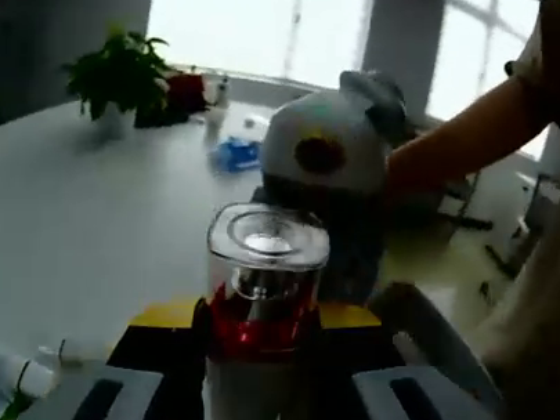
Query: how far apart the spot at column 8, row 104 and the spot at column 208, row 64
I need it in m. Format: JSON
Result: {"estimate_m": 2.22}
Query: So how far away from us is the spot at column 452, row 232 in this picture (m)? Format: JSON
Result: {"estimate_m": 2.39}
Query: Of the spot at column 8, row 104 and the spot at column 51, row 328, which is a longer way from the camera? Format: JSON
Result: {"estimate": "spot at column 8, row 104"}
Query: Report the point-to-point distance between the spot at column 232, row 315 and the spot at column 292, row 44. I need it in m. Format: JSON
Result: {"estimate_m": 2.23}
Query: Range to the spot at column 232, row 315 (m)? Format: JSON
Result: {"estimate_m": 0.10}
